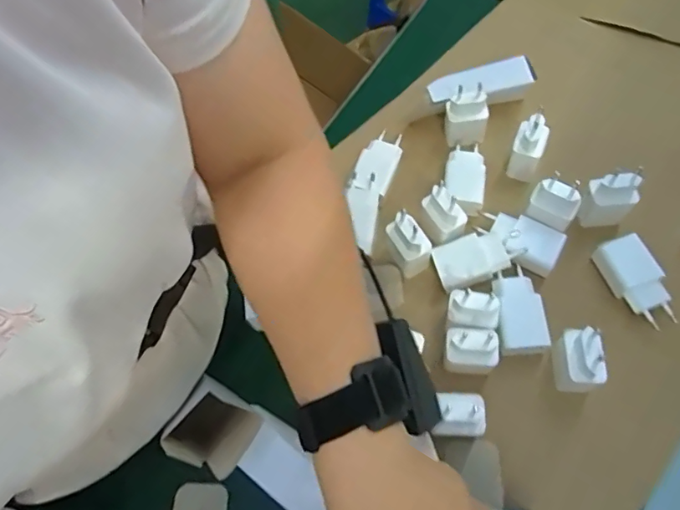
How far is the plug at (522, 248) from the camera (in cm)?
45.4
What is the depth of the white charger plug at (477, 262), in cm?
45.0
